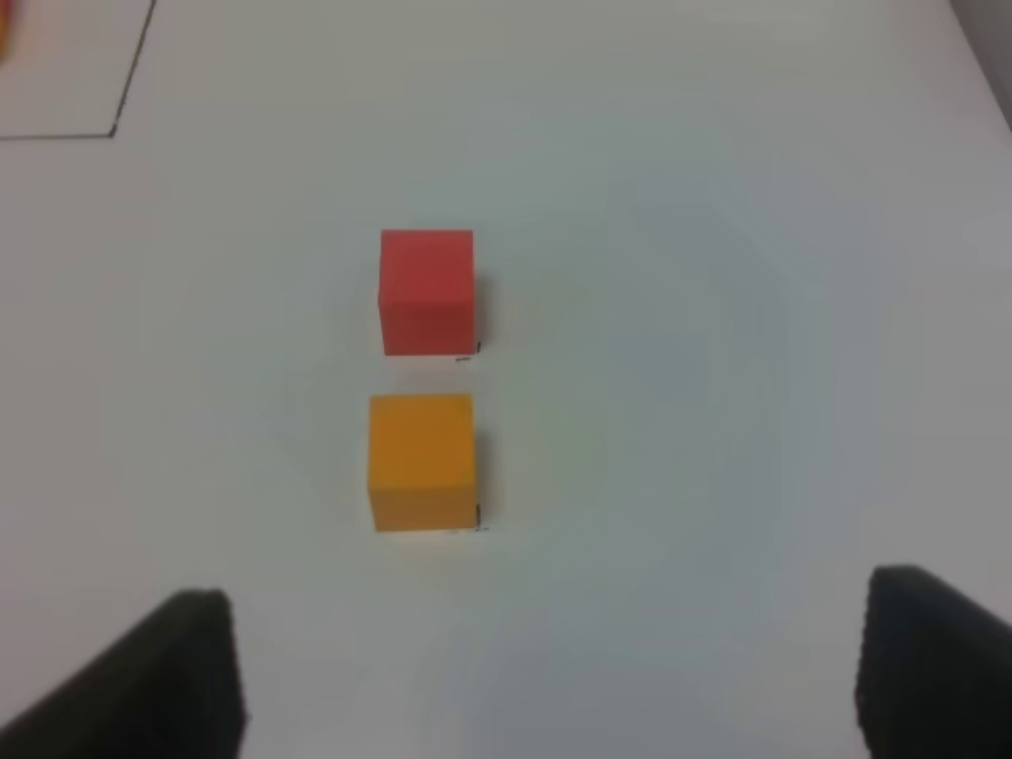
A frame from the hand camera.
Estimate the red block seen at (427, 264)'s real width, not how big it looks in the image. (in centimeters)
approximately 4.0 cm
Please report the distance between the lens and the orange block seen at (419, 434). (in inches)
approximately 14.6 in
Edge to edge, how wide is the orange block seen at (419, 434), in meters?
approximately 0.040 m
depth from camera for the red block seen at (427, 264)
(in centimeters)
approximately 42.0 cm
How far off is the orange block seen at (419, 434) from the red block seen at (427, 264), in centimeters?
approximately 8.6 cm
